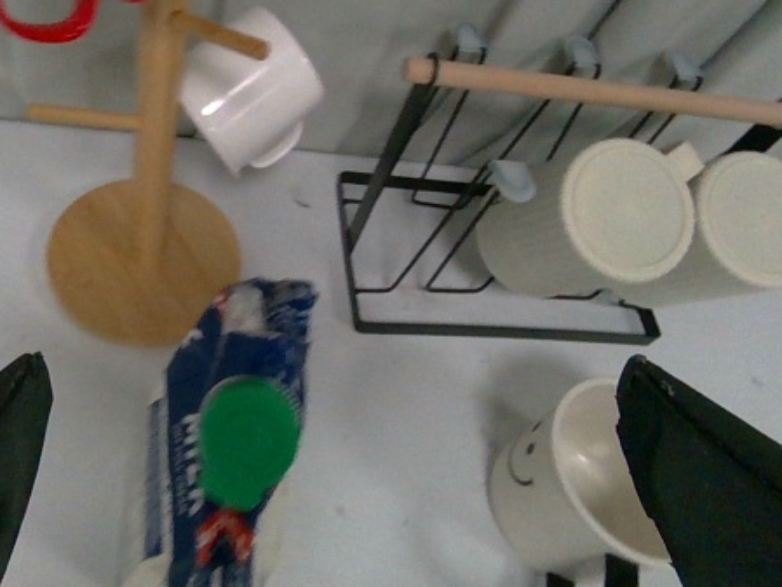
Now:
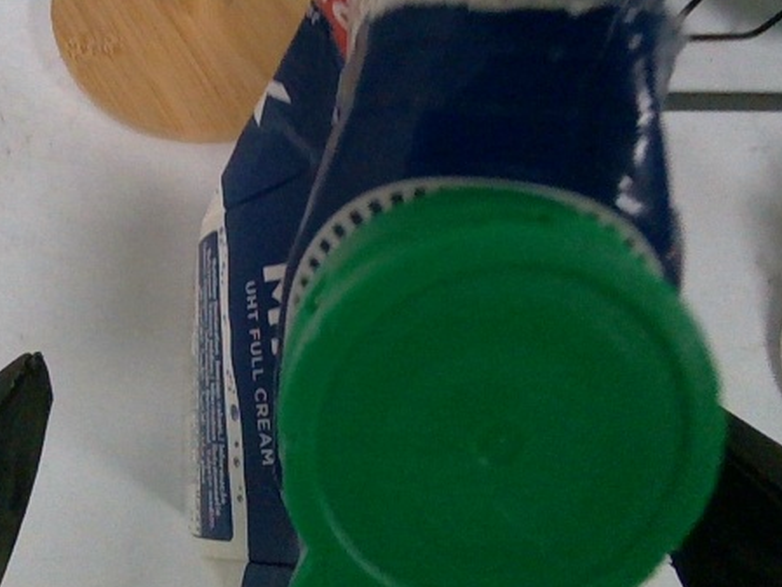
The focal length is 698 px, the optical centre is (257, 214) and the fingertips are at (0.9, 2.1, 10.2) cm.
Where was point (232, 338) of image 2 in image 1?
[168, 452]
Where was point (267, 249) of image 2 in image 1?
[186, 407]
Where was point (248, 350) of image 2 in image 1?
[176, 457]
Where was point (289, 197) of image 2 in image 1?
[199, 382]
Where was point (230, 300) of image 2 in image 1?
[168, 433]
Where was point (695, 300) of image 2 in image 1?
[441, 452]
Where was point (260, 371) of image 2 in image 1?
[182, 467]
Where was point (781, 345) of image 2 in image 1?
[491, 485]
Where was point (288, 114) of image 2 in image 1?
[200, 344]
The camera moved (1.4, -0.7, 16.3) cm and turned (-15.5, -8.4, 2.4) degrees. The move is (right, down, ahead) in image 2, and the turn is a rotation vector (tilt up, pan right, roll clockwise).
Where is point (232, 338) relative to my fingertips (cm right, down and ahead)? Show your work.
Same point in image 1: (168, 452)
Lens distortion: small
Without the rotation = (168, 452) rotated by (15.5, 8.4, -2.4) degrees = (279, 255)
Parallax in y = 255 - 338 = -83 px
Pixels from centre = 255 - 214 = 41 px
Depth = (focal length * move down - pixels from centre * move ahead) / parallax = (698 * (-0.7) - 41 * 16.3) / (-83) = (-488.6 - 668.3) / (-83) = -1156.9 / (-83) = 13.9 cm
Right of the camera = (x - centre x) * depth / focal length = (232 - 257) * 13.9 / 698 = -0.5 cm
Down from the camera = (y - centre y) * depth / focal length = (338 - 214) * 13.9 / 698 = 2.5 cm
From the fingertips = (right, down, depth) - fingertips = (-0.5, 2.5, 13.9) - (0.9, 2.1, 10.2) = (-1.4, 0.4, 3.7) cm
Between the fingers? no
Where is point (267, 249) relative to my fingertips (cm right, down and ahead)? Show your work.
Same point in image 1: (186, 407)
Lens distortion: small
Without the rotation = (186, 407) rotated by (15.5, 8.4, -2.4) degrees = (294, 213)
Parallax in y = 213 - 249 = -36 px
Pixels from centre = 213 - 214 = -1 px
Depth = (focal length * move down - pixels from centre * move ahead) / parallax = (698 * (-0.7) - (-1) * 16.3) / (-36) = (-488.6 - (-16.3)) / (-36) = -472.3 / (-36) = 13.1 cm
Right of the camera = (x - centre x) * depth / focal length = (267 - 257) * 13.1 / 698 = 0.2 cm
Down from the camera = (y - centre y) * depth / focal length = (249 - 214) * 13.1 / 698 = 0.7 cm
From the fingertips = (right, down, depth) - fingertips = (0.2, 0.7, 13.1) - (0.9, 2.1, 10.2) = (-0.7, -1.4, 2.9) cm
Between the fingers? no
